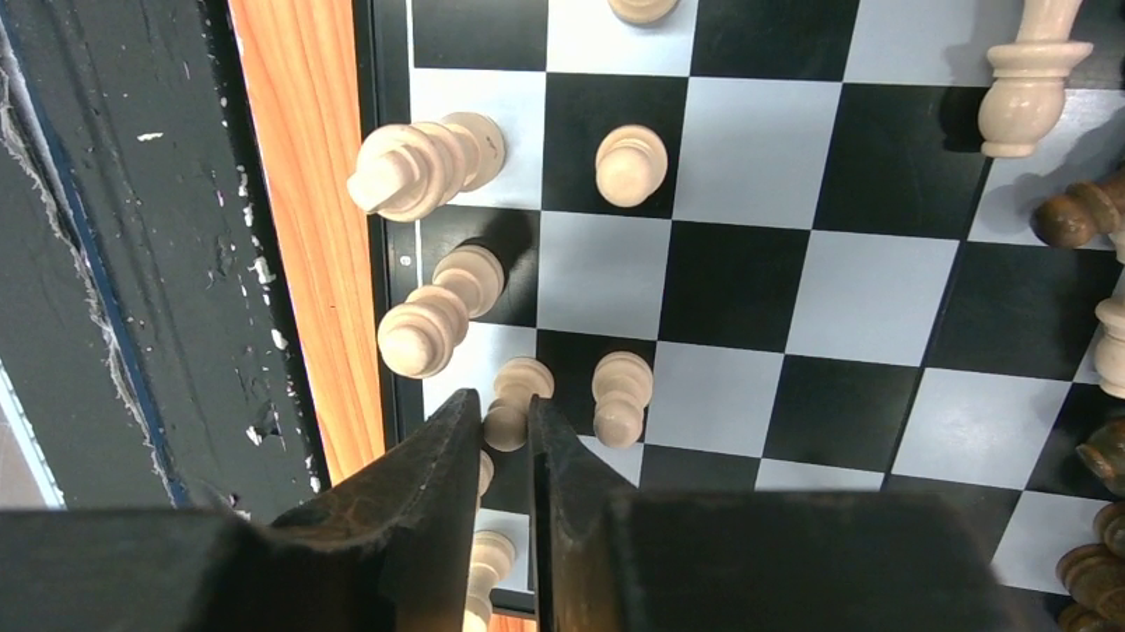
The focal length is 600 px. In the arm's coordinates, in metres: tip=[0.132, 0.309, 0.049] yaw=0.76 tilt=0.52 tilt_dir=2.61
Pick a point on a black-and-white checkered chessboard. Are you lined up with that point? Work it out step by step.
Black-and-white checkered chessboard: at (843, 301)
Where the gripper would land: (512, 378)
Error right in the image ≈ 0.081 m
Error up in the image ≈ 0.024 m
Image right, in the arm's axes = (cos(yaw), sin(yaw)) = (cos(0.76), sin(0.76)) = (0.725, 0.689)
Image up, in the arm's axes = (-sin(yaw), cos(yaw)) = (-0.689, 0.725)
Move = error right × image right + error up × image up = 0.081 × (0.725, 0.689) + 0.024 × (-0.689, 0.725) = (0.042, 0.073) m
Goal = tip + move = (0.132, 0.309) + (0.042, 0.073) = (0.174, 0.382) m
Distance to move = √(0.042² + 0.073²) = 0.084 m
Lined up (within 0.02 m)? 0.084 ≥ 0.02, so no
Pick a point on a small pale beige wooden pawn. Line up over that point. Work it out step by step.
Small pale beige wooden pawn: at (624, 381)
Where the gripper would land: (512, 378)
Error right in the image ≈ 0.030 m
Error up in the image ≈ 0.004 m
Image right, in the arm's axes = (cos(yaw), sin(yaw)) = (cos(0.76), sin(0.76)) = (0.725, 0.689)
Image up, in the arm's axes = (-sin(yaw), cos(yaw)) = (-0.689, 0.725)
Move = error right × image right + error up × image up = 0.030 × (0.725, 0.689) + 0.004 × (-0.689, 0.725) = (0.019, 0.024) m
Goal = tip + move = (0.132, 0.309) + (0.019, 0.024) = (0.151, 0.333) m
Distance to move = √(0.019² + 0.024²) = 0.031 m
Lined up to begin with (within 0.02 m)? 0.031 ≥ 0.02, so no
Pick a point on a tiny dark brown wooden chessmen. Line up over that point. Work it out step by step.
Tiny dark brown wooden chessmen: at (1078, 216)
Where the gripper would land: (512, 378)
Error right in the image ≈ 0.115 m
Error up in the image ≈ 0.048 m
Image right, in the arm's axes = (cos(yaw), sin(yaw)) = (cos(0.76), sin(0.76)) = (0.725, 0.689)
Image up, in the arm's axes = (-sin(yaw), cos(yaw)) = (-0.689, 0.725)
Move = error right × image right + error up × image up = 0.115 × (0.725, 0.689) + 0.048 × (-0.689, 0.725) = (0.050, 0.114) m
Goal = tip + move = (0.132, 0.309) + (0.050, 0.114) = (0.182, 0.423) m
Distance to move = √(0.050² + 0.114²) = 0.124 m
Lined up to begin with (within 0.02 m)? 0.124 ≥ 0.02, so no
